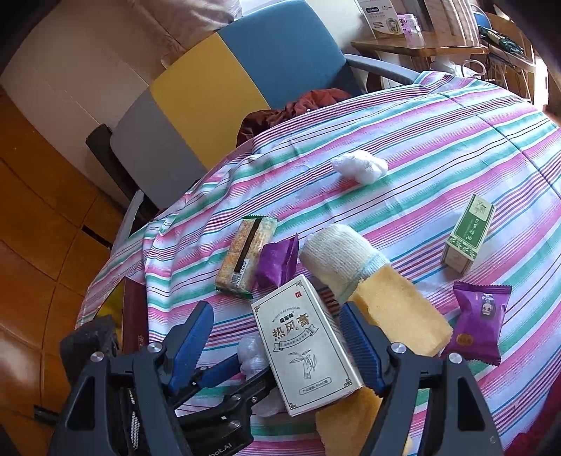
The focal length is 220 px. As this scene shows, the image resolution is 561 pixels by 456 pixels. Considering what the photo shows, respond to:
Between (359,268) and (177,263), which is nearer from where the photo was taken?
(359,268)

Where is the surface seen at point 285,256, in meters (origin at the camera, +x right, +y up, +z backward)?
(0.009, -0.011, -0.206)

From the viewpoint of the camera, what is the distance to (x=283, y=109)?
1.690ft

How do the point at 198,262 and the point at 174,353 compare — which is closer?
the point at 174,353

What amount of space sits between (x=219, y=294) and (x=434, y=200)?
28.0 centimetres

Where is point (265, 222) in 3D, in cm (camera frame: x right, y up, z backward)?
(-1.3, 2.8, -26.4)

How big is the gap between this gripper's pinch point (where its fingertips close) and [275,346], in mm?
38

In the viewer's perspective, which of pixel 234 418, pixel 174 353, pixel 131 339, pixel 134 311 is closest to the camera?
pixel 174 353

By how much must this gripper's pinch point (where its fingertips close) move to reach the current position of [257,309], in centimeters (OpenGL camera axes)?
(-1.5, -1.5, -3.8)

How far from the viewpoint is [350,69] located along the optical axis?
1.958ft

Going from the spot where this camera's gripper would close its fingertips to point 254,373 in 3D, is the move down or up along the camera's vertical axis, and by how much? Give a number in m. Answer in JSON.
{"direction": "down", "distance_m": 0.067}

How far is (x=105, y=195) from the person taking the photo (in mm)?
1155

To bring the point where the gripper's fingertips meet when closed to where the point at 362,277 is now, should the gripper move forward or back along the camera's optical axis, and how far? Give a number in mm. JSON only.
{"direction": "forward", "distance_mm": 25}

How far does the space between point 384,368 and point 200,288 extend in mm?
265

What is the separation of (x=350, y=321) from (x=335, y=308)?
0.306ft

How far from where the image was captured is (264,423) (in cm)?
15.0

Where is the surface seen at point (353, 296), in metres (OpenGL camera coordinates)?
(0.053, -0.035, -0.136)

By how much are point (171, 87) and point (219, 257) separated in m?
0.813

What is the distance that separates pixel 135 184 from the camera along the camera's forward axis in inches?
38.36

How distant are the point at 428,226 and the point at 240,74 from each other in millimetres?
812

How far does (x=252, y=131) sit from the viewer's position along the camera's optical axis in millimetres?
534

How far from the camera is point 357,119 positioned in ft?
1.026

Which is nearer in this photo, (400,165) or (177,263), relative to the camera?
(400,165)

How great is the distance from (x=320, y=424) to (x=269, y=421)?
0.231 ft

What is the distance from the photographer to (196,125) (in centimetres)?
74.3

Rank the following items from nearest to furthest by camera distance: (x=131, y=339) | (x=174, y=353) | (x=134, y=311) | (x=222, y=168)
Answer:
(x=174, y=353) → (x=131, y=339) → (x=134, y=311) → (x=222, y=168)

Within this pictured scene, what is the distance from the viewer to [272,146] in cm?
35.7
